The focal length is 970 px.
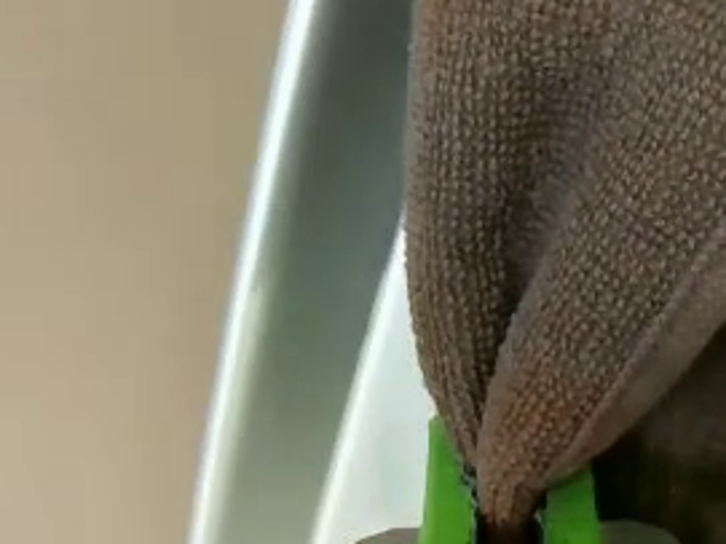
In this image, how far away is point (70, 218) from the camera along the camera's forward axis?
0.23 m

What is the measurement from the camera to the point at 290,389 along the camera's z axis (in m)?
0.18

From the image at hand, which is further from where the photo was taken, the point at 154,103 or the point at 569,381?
the point at 154,103

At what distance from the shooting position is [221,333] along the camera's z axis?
21.3 centimetres

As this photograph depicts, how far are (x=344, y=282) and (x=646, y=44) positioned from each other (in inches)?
3.26

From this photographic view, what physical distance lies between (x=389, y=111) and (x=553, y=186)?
5.2 centimetres

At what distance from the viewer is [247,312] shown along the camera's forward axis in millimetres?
168

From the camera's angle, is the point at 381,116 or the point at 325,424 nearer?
the point at 381,116

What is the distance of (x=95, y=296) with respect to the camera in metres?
0.24

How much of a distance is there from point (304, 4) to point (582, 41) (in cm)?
5.1

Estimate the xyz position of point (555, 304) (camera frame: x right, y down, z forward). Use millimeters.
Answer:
(23, 4, 114)

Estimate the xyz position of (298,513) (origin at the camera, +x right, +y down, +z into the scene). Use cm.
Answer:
(-1.4, 5.1, 20.1)

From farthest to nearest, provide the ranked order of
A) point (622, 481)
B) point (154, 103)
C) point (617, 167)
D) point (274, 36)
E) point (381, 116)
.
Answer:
point (154, 103) → point (274, 36) → point (381, 116) → point (622, 481) → point (617, 167)

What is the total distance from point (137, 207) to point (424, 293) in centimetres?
11.2

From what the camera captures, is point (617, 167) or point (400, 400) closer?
point (617, 167)

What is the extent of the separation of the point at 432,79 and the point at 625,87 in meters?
0.02

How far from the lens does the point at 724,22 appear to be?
0.330 ft

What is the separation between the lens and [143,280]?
0.736 feet

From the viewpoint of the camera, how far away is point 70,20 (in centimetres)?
21.7

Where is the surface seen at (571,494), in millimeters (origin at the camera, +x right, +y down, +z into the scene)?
(25, 28, 117)

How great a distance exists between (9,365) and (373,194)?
0.510 ft

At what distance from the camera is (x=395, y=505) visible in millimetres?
192

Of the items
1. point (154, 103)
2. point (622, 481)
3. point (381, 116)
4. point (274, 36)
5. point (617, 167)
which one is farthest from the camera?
point (154, 103)
